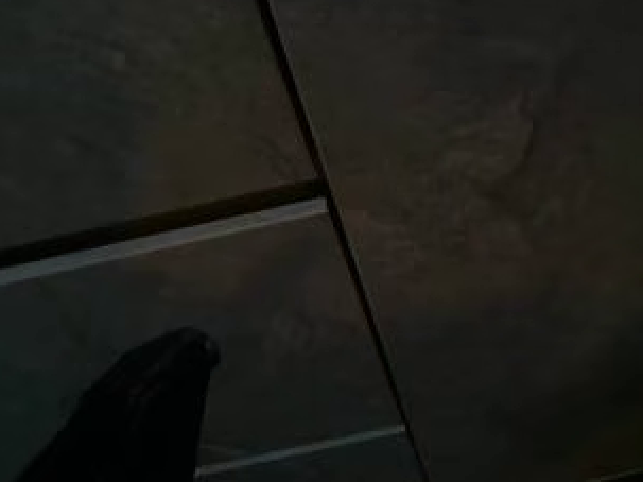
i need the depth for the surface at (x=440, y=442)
around 51.7 centimeters

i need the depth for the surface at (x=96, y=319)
around 33.2 centimeters

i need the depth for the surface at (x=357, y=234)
around 30.6 centimeters

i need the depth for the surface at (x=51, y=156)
around 25.1 centimeters

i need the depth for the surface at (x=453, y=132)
around 26.3 centimeters

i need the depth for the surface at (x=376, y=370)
around 41.0 centimeters

